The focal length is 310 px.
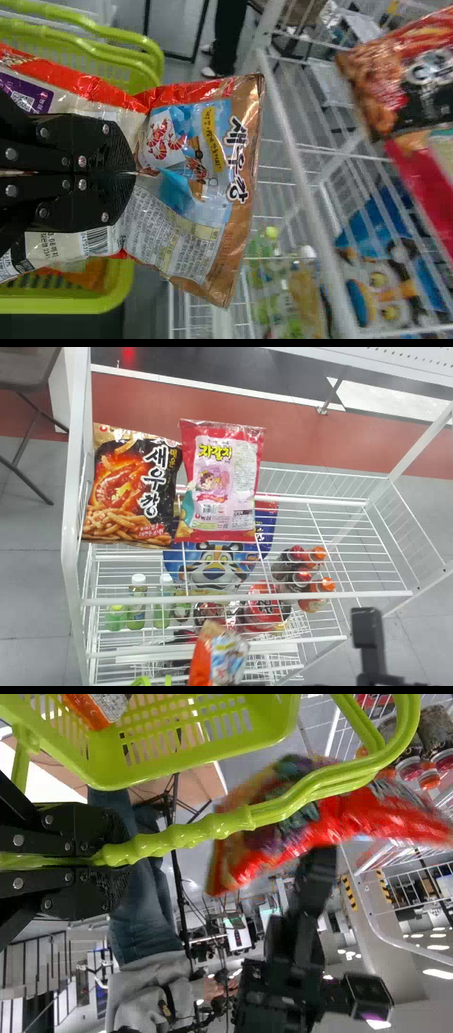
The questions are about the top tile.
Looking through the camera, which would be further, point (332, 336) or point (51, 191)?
point (332, 336)

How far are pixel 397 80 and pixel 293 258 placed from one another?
45.7cm

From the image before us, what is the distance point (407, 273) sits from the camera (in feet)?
1.126

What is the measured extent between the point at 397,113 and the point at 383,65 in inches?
2.61

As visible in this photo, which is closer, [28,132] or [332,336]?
[28,132]

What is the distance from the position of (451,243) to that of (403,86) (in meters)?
0.169

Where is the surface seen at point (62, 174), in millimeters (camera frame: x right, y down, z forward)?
(-66, 2, 123)

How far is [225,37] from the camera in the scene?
191.2cm

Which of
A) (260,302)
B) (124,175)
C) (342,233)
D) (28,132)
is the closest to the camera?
(28,132)

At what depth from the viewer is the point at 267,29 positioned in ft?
1.209

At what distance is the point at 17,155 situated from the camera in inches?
4.05

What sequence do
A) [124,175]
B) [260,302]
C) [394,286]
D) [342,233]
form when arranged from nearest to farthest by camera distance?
[124,175] → [394,286] → [342,233] → [260,302]

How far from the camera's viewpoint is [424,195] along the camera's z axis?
27.8 centimetres

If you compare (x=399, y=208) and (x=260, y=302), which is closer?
(x=399, y=208)

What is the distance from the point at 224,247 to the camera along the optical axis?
153 millimetres

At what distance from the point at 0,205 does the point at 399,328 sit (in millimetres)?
388

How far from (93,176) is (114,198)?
2.0 cm

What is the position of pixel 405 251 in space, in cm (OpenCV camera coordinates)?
(21.2, 9.8, 35.2)

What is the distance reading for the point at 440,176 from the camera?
0.265 metres

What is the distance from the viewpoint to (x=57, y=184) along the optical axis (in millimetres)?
119

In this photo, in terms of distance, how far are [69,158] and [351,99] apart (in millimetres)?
343

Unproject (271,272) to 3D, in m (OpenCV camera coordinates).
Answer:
(0.104, 0.242, 0.704)

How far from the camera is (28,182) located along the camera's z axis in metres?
0.106
